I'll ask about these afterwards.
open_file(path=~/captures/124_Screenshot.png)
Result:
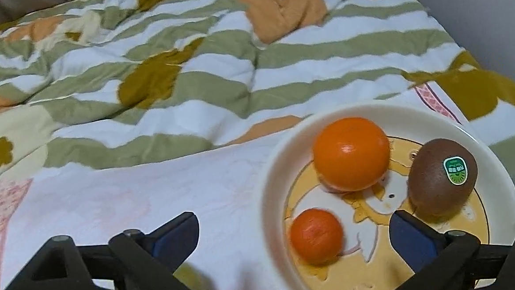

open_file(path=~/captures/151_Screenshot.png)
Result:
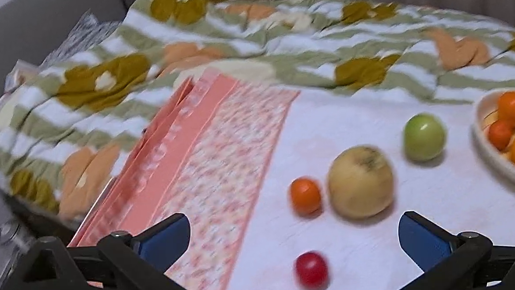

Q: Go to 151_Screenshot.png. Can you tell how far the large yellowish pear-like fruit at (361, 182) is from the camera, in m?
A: 0.302 m
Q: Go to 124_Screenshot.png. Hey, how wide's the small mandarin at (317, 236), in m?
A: 0.035 m
